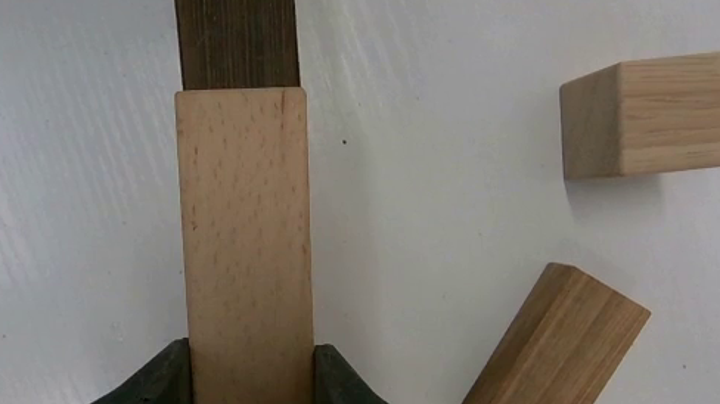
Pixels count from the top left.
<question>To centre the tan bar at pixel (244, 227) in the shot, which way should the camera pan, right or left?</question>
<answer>Left.</answer>
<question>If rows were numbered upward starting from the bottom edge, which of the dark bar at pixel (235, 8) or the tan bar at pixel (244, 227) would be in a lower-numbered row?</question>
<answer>The tan bar.</answer>
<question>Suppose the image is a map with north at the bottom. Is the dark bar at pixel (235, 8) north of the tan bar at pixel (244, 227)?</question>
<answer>No.</answer>
